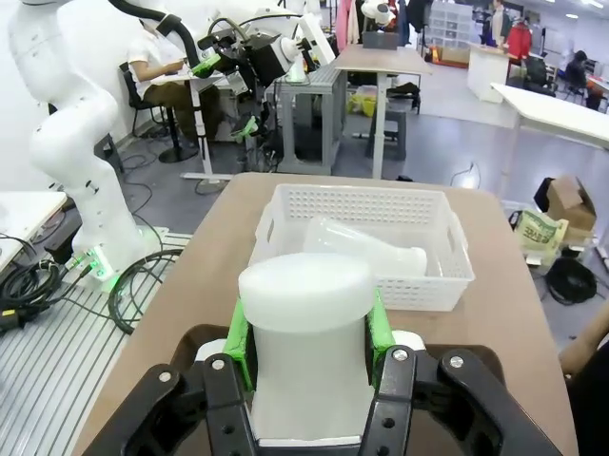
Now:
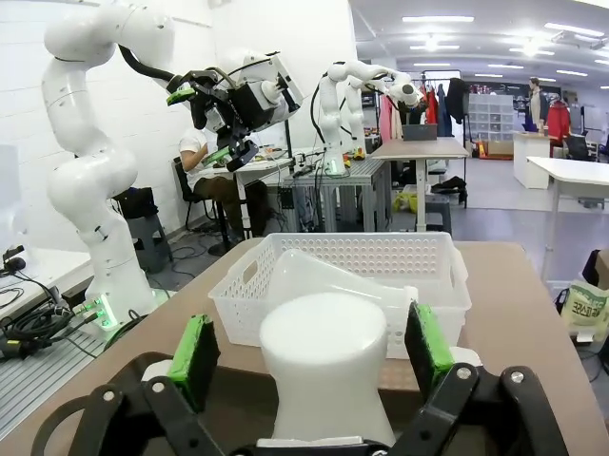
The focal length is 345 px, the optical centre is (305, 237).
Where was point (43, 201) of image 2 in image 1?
out of view
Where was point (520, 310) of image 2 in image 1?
[498, 264]
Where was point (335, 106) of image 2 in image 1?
[299, 14]
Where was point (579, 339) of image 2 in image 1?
[528, 261]
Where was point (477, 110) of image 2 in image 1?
[433, 16]
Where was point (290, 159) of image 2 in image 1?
hidden
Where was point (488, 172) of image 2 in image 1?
[441, 79]
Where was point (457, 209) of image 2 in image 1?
[410, 115]
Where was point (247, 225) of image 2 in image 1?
[202, 132]
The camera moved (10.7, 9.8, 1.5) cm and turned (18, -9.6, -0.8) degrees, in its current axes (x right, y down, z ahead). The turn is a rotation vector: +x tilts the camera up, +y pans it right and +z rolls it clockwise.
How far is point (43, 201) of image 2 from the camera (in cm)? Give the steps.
In image 1: out of view, so can't triangulate
Depth ≈ 226.8 cm
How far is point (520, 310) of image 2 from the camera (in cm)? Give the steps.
In image 1: (498, 264)
Lens distortion: too large to triangulate
Depth ≈ 39.8 cm
